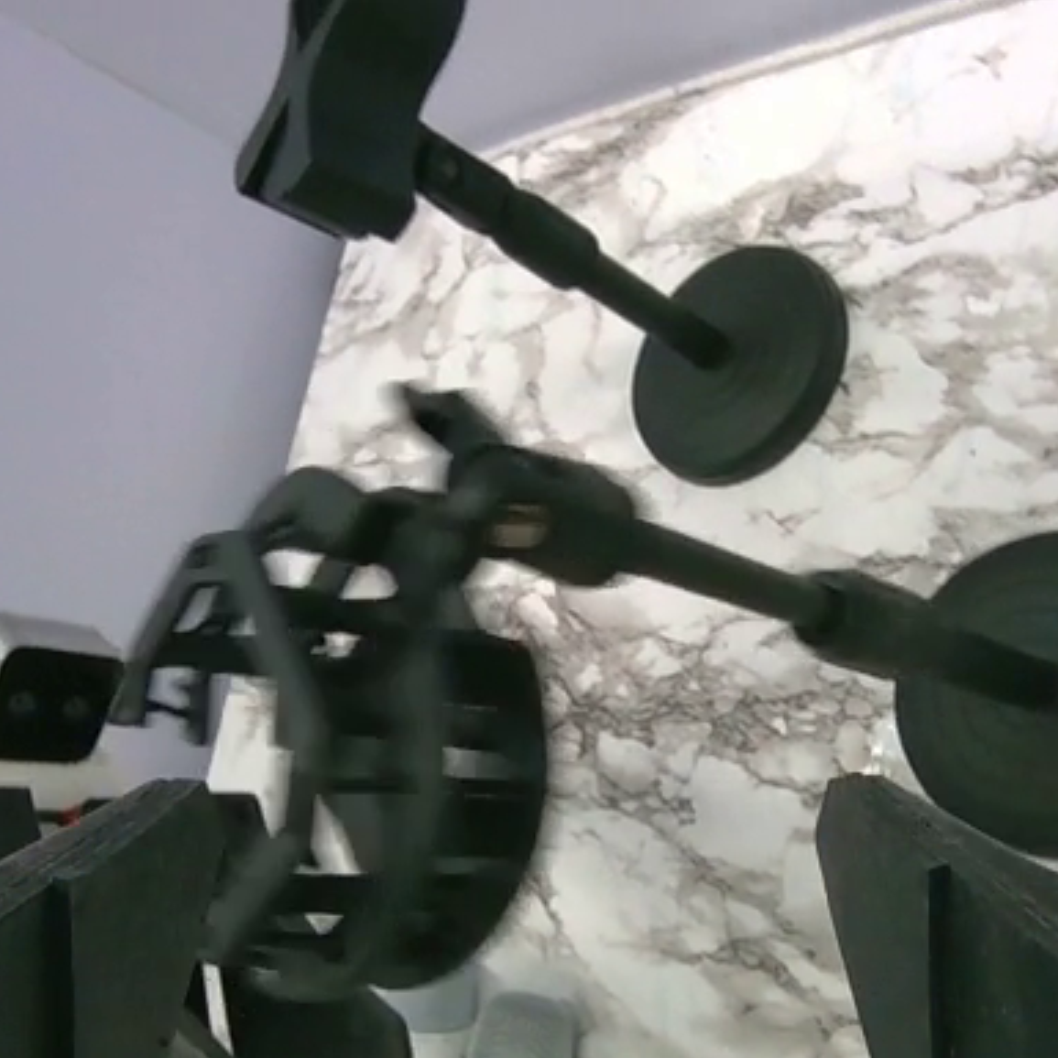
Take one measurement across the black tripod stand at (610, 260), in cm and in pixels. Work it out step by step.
Physical size ≈ 24.6 cm
Opposite edges: (285, 49), (829, 402)
Size in the image = sqrt((829 - 285)^2 + (402 - 49)^2) = 648 px
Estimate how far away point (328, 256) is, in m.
0.83
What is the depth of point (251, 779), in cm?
72.8
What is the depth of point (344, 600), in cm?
21.2
